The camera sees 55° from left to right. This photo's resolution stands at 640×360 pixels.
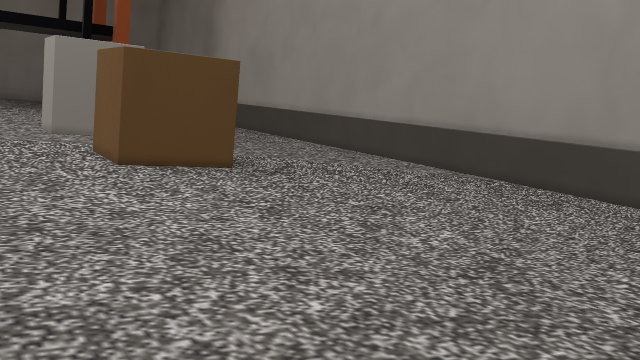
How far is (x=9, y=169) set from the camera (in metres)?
1.534

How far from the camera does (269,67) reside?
14.467 ft

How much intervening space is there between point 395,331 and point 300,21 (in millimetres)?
3590

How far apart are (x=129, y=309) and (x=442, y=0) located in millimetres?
2557

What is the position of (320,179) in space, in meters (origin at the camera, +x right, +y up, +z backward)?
(0.002, 0.002, -1.929)

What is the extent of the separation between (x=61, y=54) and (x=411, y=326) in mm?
2379

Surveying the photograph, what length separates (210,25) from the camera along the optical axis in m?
5.413

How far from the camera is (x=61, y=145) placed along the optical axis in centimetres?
220.6

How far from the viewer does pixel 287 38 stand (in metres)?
4.183

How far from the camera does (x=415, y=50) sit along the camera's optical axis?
9.965 ft

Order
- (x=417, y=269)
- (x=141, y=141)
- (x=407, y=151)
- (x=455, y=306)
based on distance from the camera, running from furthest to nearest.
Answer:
(x=407, y=151) → (x=141, y=141) → (x=417, y=269) → (x=455, y=306)

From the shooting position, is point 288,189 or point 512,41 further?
point 512,41

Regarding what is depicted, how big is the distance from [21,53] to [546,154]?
5.451 metres

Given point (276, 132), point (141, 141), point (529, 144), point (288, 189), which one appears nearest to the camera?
point (288, 189)

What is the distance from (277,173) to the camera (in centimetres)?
197.9

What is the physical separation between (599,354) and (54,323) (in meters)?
0.562

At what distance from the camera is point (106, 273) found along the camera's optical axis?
767mm

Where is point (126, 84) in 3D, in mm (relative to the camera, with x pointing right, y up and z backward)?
(-570, 281, -1794)

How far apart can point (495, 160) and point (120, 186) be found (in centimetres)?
156.0

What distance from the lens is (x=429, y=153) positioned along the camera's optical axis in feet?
9.154

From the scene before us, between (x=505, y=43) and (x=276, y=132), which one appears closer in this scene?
(x=505, y=43)

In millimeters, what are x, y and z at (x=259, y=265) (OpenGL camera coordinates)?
(-86, -122, -870)
